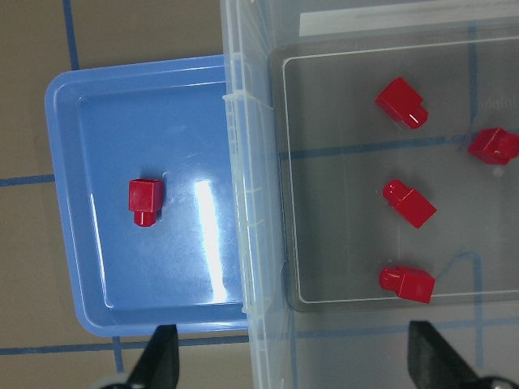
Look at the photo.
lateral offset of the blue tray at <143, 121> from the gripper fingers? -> Left by 0.163m.
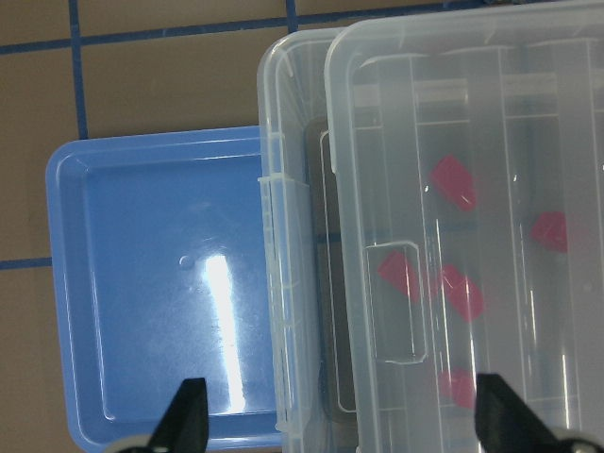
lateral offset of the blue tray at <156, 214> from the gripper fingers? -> Left by 0.176m.
